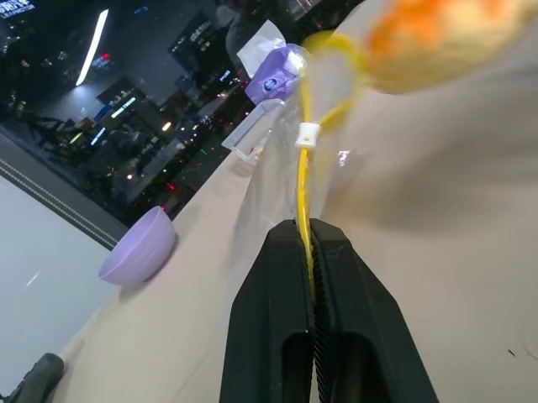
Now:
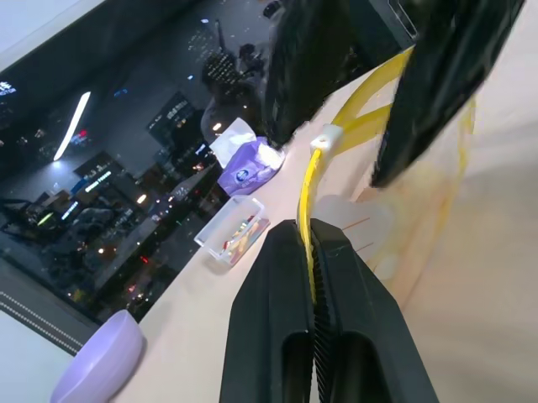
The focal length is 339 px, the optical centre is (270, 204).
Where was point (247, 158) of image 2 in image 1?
[276, 66]
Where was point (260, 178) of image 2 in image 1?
[288, 88]
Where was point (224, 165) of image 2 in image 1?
[252, 75]
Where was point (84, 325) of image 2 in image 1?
[120, 228]
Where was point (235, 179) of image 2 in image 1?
[263, 88]
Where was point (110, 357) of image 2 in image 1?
[146, 244]
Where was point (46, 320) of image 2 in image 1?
[85, 222]
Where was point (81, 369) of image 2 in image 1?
[120, 258]
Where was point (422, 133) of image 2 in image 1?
moved
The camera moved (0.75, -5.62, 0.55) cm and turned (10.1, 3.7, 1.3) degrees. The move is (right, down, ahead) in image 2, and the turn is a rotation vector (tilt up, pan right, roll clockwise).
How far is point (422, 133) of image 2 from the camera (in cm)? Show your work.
In image 1: it moved, so can't triangulate
Depth by eye ≈ 8.3 cm
